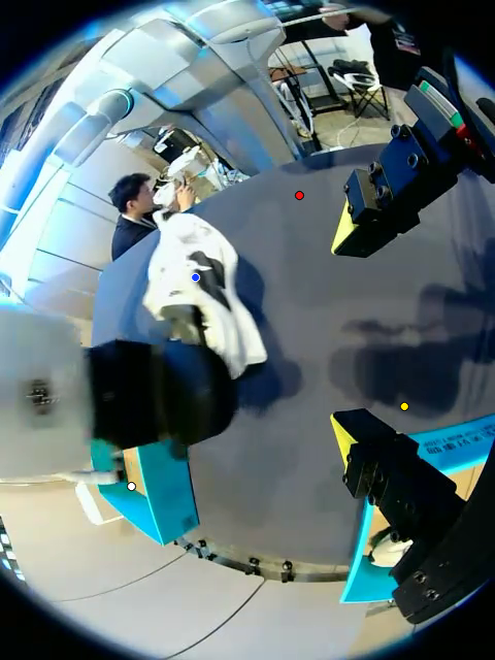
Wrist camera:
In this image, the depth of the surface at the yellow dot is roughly 27 cm.
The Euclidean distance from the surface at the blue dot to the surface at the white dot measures 81 cm.
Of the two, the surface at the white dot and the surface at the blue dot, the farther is the surface at the white dot.
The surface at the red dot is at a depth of 41 cm.
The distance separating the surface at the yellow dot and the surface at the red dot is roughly 47 cm.
